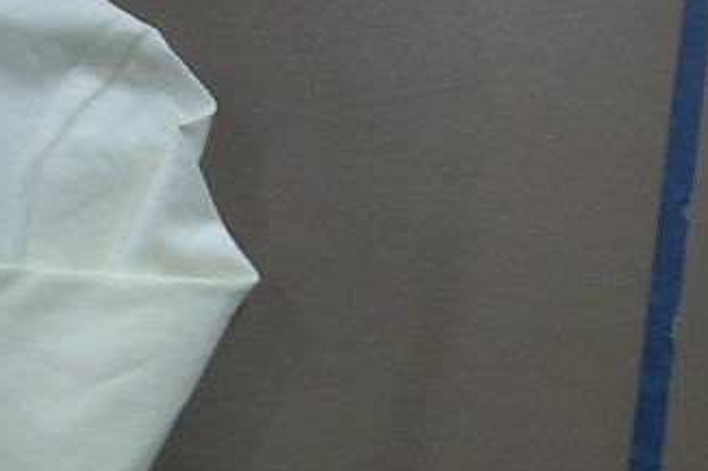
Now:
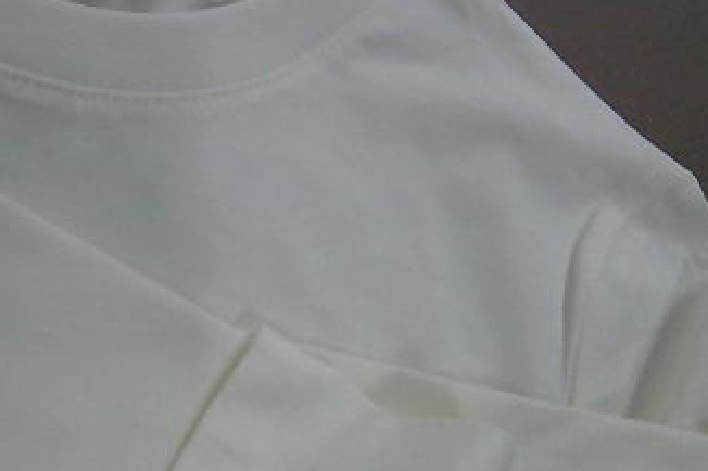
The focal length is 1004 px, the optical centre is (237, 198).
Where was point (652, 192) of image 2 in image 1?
[127, 52]
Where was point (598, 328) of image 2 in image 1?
[64, 191]
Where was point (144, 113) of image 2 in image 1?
out of view
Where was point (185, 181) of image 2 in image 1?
out of view
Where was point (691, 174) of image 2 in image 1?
[190, 26]
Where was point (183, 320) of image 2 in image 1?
out of view
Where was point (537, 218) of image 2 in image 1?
out of view
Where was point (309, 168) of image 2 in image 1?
out of view
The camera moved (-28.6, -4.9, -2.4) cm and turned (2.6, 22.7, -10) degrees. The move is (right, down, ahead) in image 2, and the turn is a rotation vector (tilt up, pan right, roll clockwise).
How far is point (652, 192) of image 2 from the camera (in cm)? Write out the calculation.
In image 1: (127, 52)
Lens distortion: small
Without the rotation = (127, 52) rotated by (-2.6, -22.7, 10) degrees = (-285, 26)
Parallax in x = -285 - 652 = -937 px
Pixels from centre = -285 - 237 = -522 px
Depth = (focal length * move right - pixels from centre * move ahead) / parallax = (1004 * (-28.6) - (-522) * (-2.4)) / (-937) = (-28714.4 - 1252.8) / (-937) = -29967.2 / (-937) = 32.0 cm
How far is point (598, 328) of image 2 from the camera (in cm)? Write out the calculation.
In image 1: (64, 191)
Lens distortion: small
Without the rotation = (64, 191) rotated by (-2.6, -22.7, 10) degrees = (-399, 166)
Parallax in x = -399 - 598 = -997 px
Pixels from centre = -399 - 237 = -636 px
Depth = (focal length * move right - pixels from centre * move ahead) / parallax = (1004 * (-28.6) - (-636) * (-2.4)) / (-997) = (-28714.4 - 1526.4) / (-997) = -30240.8 / (-997) = 30.3 cm
